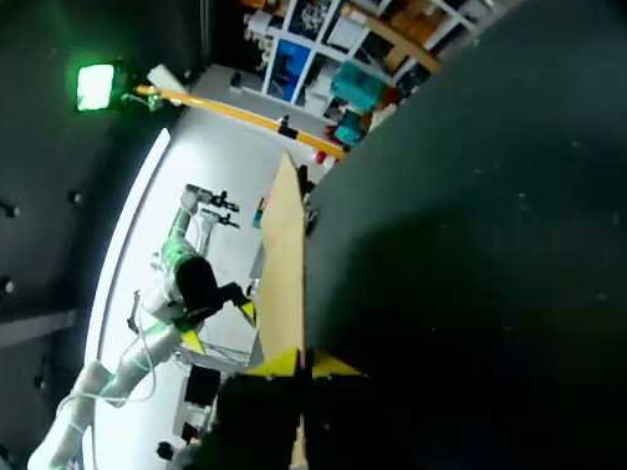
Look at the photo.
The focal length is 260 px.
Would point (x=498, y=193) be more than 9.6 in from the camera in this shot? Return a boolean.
false
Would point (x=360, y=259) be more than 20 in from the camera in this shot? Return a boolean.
false
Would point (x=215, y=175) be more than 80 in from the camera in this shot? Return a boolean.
true
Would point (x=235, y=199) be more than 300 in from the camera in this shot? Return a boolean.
false
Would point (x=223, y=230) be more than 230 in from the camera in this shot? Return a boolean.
false
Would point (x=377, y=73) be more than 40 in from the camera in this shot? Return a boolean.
true
